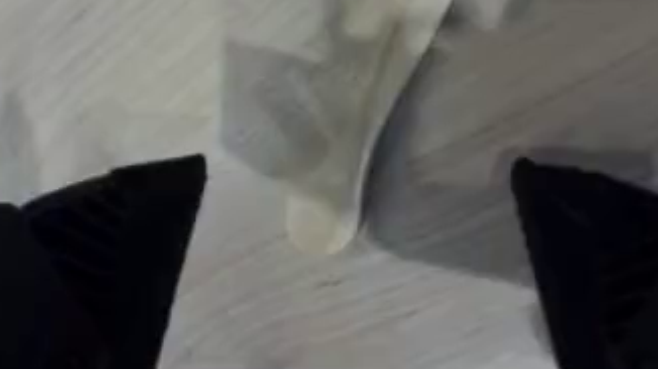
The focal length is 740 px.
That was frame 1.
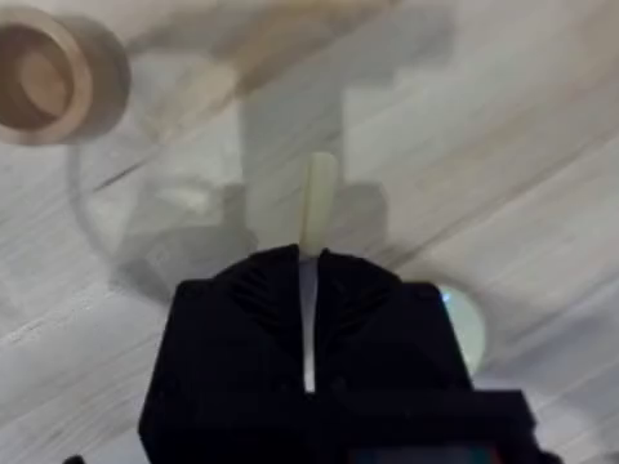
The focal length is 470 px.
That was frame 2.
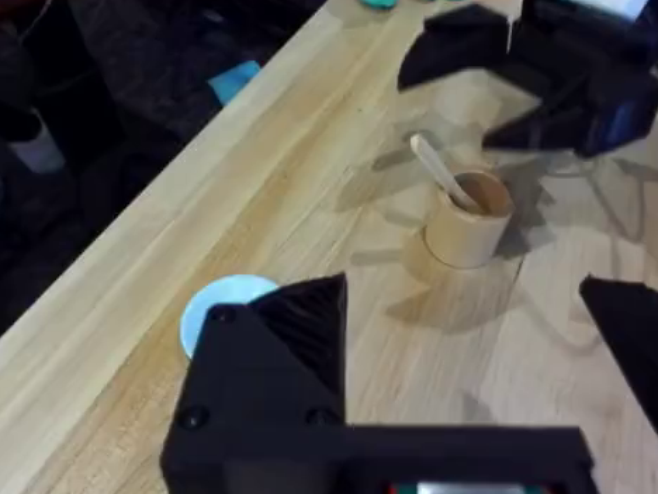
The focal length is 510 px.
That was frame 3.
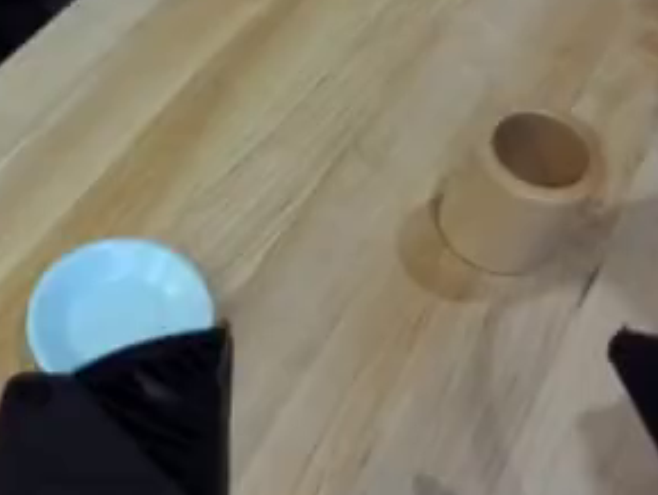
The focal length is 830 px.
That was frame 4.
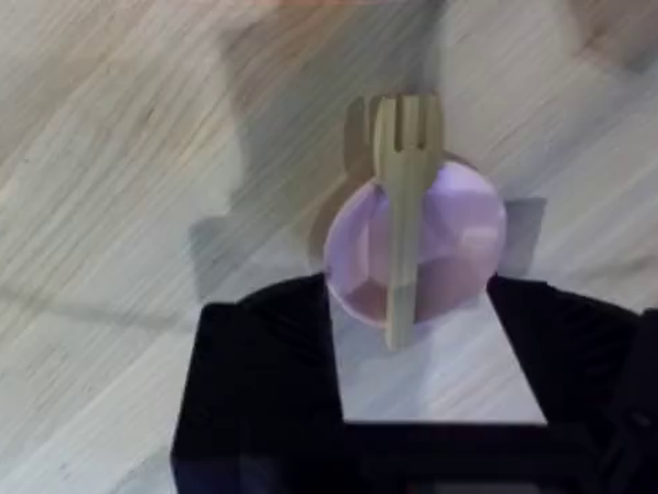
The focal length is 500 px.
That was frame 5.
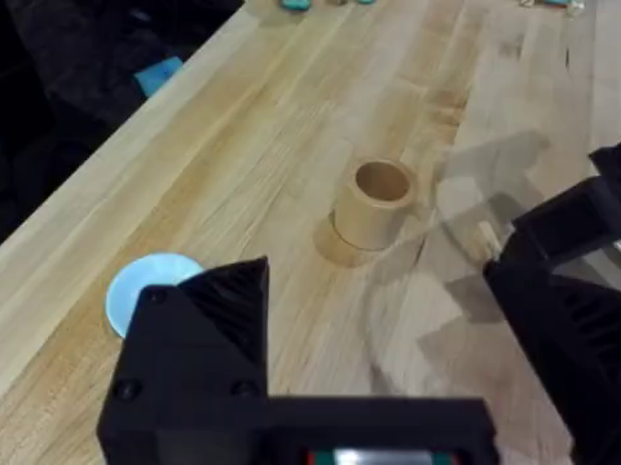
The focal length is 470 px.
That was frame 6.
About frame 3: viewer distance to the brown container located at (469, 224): 36.5 centimeters
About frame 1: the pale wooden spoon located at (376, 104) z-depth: 22.2 centimeters
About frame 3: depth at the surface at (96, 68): 112.0 centimeters
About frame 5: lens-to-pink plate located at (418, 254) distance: 22.4 centimeters
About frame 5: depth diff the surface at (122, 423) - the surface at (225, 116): 5.6 centimeters
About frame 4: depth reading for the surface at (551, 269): 41.8 centimeters
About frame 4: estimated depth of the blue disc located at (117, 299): 36.3 centimeters
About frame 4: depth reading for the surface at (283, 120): 44.4 centimeters
